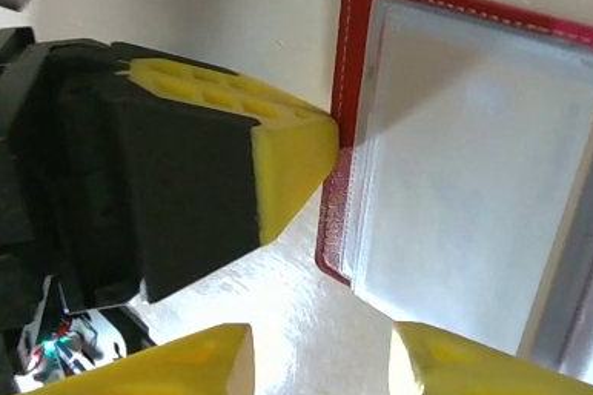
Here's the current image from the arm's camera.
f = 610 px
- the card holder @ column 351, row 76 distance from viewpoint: 17.5 cm.
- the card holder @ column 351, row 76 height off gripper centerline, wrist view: Up 0.9 cm.
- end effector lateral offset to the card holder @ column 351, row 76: Right 0.8 cm.
